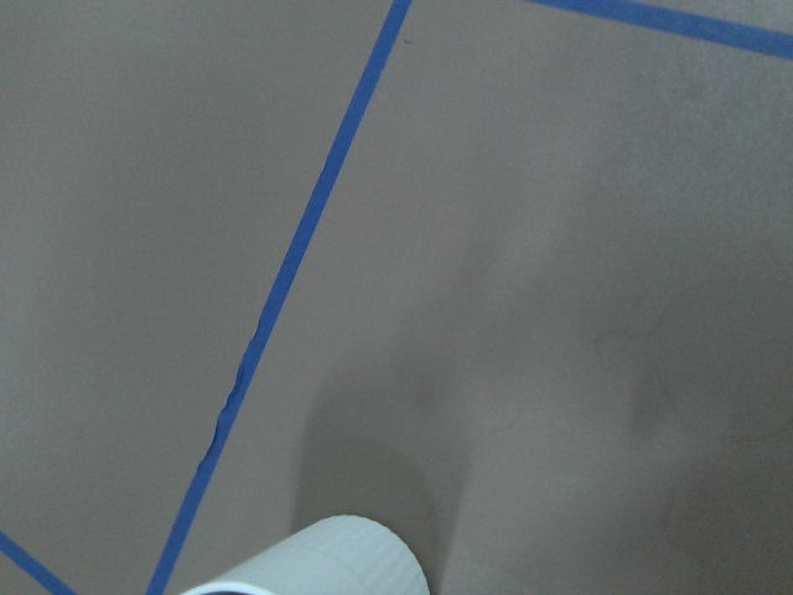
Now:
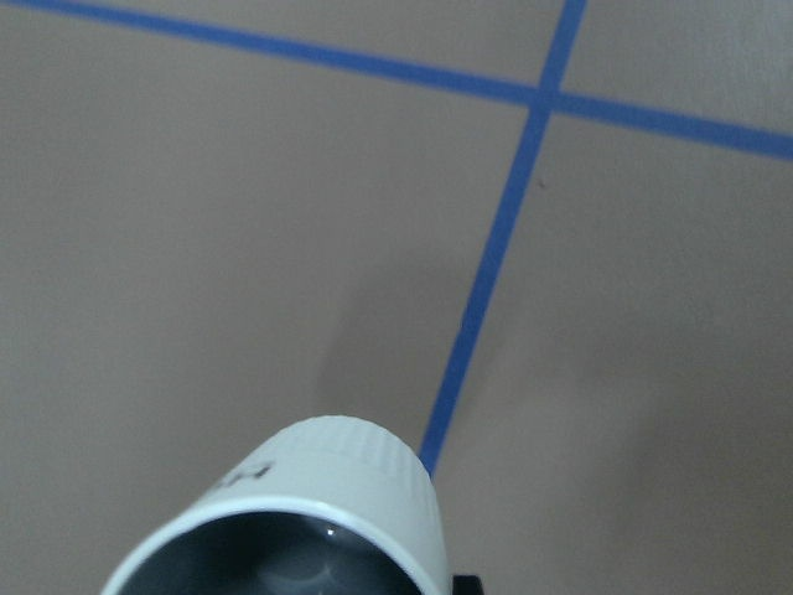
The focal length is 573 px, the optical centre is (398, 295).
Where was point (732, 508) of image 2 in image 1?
[533, 327]
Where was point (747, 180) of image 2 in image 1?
[578, 34]
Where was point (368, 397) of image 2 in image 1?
[240, 229]
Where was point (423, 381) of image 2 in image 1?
[287, 214]
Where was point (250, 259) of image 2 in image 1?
[154, 106]
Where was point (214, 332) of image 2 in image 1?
[117, 172]
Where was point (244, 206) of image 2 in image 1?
[154, 58]
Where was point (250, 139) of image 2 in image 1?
out of view
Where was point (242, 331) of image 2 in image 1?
[140, 171]
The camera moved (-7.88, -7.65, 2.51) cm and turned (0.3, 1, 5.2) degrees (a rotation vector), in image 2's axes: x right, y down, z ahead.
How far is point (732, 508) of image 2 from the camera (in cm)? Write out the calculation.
Same point in image 1: (533, 327)
Lens distortion: small
With the camera's turn undone = (533, 327) rotated by (-0.3, -1, -5.2) degrees = (525, 318)
Disparity in x = 525 - 732 = -207 px
Pixels from centre = 525 - 398 = 127 px
Depth = (focal length * move right - pixels from centre * move ahead) / disparity = (573 * (-7.88) - 127 * 2.51) / (-207) = (-4515.24 - 318.77) / (-207) = -4834.01 / (-207) = 23.4 cm
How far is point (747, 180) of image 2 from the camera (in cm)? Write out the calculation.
Same point in image 1: (578, 34)
Lens distortion: small
With the camera's turn undone = (578, 34) rotated by (-0.3, -1, -5.2) degrees = (543, 24)
Disparity in x = 543 - 747 = -204 px
Pixels from centre = 543 - 398 = 145 px
Depth = (focal length * move right - pixels from centre * move ahead) / disparity = (573 * (-7.88) - 145 * 2.51) / (-204) = (-4515.24 - 363.95) / (-204) = -4879.19 / (-204) = 23.9 cm
